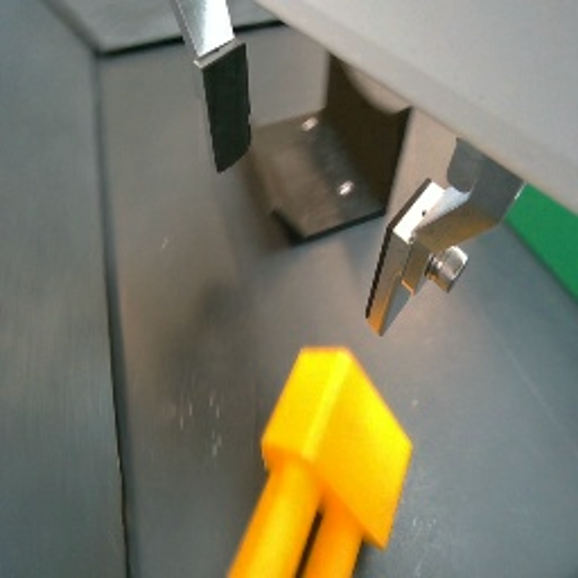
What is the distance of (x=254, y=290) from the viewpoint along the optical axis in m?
0.259

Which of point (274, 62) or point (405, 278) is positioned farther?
point (274, 62)

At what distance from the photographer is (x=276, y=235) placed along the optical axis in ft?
0.934

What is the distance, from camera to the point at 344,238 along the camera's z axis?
0.932 feet

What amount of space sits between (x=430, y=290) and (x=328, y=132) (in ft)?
0.504

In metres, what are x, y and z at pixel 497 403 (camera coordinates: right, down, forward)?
(0.135, 0.054, 0.219)

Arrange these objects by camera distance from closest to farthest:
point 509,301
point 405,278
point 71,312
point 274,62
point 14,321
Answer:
point 405,278 < point 14,321 < point 71,312 < point 509,301 < point 274,62

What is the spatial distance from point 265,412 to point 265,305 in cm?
6.0

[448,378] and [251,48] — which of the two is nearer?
[448,378]

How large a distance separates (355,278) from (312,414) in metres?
0.133

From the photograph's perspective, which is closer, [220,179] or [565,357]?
[565,357]

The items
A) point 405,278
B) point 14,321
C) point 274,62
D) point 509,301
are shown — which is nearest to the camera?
point 405,278

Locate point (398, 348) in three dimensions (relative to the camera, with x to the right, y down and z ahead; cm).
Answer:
(7.8, 3.0, 23.7)

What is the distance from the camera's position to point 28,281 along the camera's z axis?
205 mm

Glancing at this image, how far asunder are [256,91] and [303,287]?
0.693 ft

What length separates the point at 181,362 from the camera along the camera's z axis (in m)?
0.230

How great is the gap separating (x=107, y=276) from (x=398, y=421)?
0.717 feet

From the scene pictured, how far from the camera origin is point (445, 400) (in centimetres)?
21.9

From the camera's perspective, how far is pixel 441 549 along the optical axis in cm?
18.0

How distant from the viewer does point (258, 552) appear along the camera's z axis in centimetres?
13.5

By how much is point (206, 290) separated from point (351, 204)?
0.423 feet

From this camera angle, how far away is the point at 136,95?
14.95 inches

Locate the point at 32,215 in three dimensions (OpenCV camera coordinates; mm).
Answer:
(-166, -37, 231)
